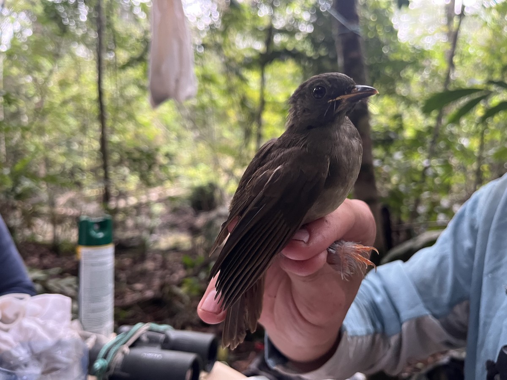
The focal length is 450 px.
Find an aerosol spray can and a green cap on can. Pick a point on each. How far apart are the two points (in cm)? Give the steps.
Aerosol spray can: at (96, 274), depth: about 68.7 cm
Green cap on can: at (95, 230), depth: about 69.9 cm
Gap in the image plane: about 6.6 cm
Depth gap = 69.9 - 68.7 = 1.2 cm
Total distance = sqrt(gap in the image plane^2 + depth gap^2) = sqrt(6.6^2 + 1.2^2) = 6.7 cm
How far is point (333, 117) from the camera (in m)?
0.406
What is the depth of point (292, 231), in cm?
38.4
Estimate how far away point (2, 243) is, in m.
0.809
